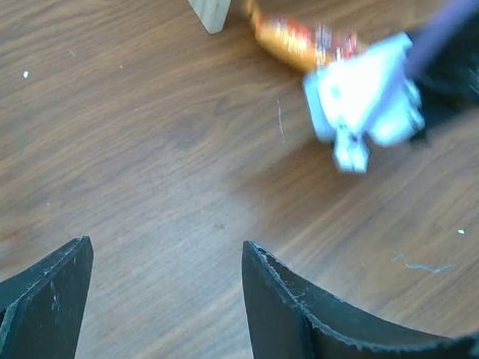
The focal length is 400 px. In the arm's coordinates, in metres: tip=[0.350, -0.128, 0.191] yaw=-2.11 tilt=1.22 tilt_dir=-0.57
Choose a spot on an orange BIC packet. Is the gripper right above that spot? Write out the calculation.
Orange BIC packet: at (306, 46)
Spot straight below the gripper: (157, 296)
Offset right in the picture: about 0.135 m
Offset up in the picture: about 0.226 m
Picture right, in the arm's axes = (cos(yaw), sin(yaw)) = (cos(-2.11), sin(-2.11)) = (-0.513, -0.858)
Picture up, in the arm's axes = (-sin(yaw), cos(yaw)) = (0.858, -0.513)
Move = offset right * picture right + offset up * picture up = 0.135 * (-0.513, -0.858) + 0.226 * (0.858, -0.513) = (0.125, -0.232) m
Target = tip + move = (0.350, -0.128) + (0.125, -0.232) = (0.475, -0.360) m
Length of the move = sqrt(0.125^2 + (-0.232)^2) = 0.264 m
Lined up (within 0.02 m)? 0.264 >= 0.02, so no
